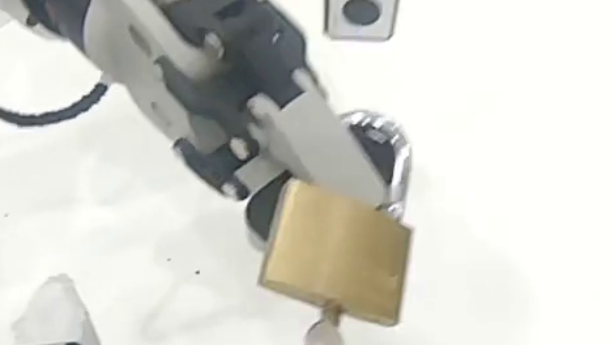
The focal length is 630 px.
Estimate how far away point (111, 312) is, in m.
0.39
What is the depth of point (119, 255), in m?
0.41
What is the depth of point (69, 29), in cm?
23.4
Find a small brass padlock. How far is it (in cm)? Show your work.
Location: (337, 252)
Edge pixels: (263, 266), (400, 305)
Size in pixels = √((400 − 263)² + (305 − 266)²) = 142 px
Physical size ≈ 4.4 cm
Distance = focal length × physical size ÷ size in pixels = 630 × 4.4 ÷ 142 = 19.5 cm
